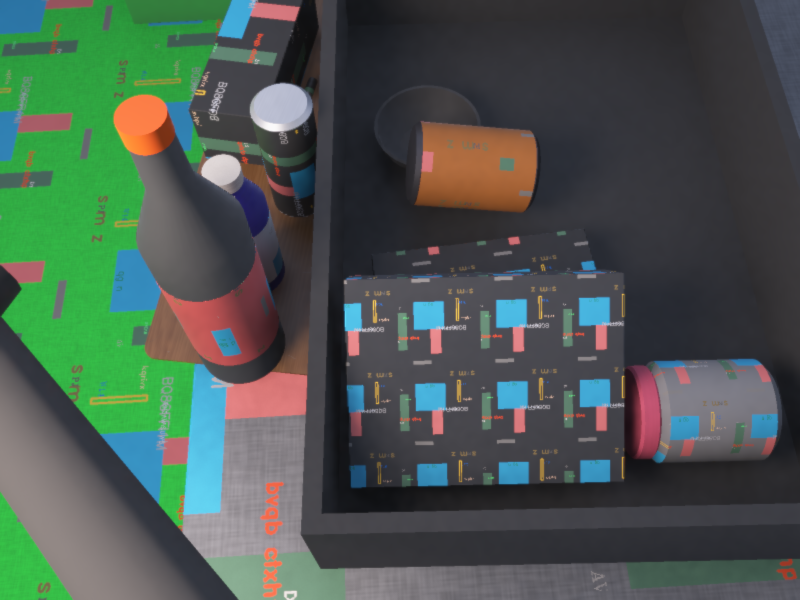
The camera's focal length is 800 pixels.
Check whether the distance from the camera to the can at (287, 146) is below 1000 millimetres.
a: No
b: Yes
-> b
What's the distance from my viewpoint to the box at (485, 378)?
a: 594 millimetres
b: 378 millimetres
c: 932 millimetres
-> a
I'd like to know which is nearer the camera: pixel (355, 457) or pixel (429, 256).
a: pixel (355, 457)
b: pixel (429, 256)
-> a
